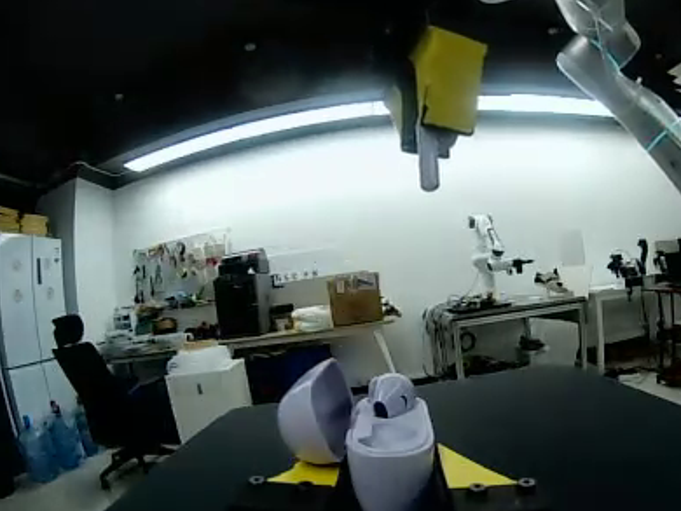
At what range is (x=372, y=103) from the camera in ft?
9.144

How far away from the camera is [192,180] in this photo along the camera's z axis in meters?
3.492

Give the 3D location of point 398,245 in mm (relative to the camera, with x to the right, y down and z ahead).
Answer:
(491, -91, 3095)

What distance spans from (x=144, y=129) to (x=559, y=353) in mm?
4185

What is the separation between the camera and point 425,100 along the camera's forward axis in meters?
0.119

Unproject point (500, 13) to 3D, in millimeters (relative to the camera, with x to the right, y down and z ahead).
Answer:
(1241, -2177, 2471)

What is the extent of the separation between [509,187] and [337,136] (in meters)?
1.626

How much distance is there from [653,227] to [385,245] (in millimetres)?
2782

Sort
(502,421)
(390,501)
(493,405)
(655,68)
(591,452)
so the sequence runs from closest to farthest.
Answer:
(390,501), (591,452), (502,421), (493,405), (655,68)

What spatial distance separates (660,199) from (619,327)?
1.509 meters

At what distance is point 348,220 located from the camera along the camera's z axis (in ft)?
10.463

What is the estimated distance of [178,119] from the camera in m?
3.065

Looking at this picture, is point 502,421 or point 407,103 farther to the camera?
point 502,421

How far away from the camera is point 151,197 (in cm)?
354.7

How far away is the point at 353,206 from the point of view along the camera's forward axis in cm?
320.3

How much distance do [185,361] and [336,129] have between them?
2386 millimetres

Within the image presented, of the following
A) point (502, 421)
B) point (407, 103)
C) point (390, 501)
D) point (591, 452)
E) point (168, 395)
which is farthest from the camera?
point (168, 395)

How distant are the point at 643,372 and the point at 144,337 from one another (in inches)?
171.74

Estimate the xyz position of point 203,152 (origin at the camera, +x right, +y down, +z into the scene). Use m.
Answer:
(-1.420, -1.080, 3.516)

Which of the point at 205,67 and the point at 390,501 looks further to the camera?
the point at 205,67

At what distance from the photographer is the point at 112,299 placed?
3.359 metres

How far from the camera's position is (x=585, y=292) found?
2.168 meters

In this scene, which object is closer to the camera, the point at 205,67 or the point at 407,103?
the point at 407,103
